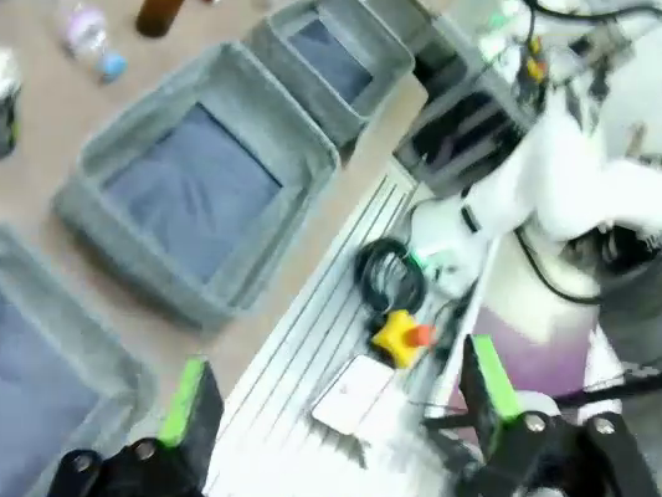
Work out how far the surface at (348, 138) is from the camera's viewpoint.
Answer:
65.1 centimeters
So which is further, the surface at (473, 264) or the surface at (190, 73)?
Answer:
The surface at (473, 264)
As seen in the photo, which lies farther from the camera: the surface at (255, 188) or the surface at (480, 42)?
Answer:
The surface at (480, 42)
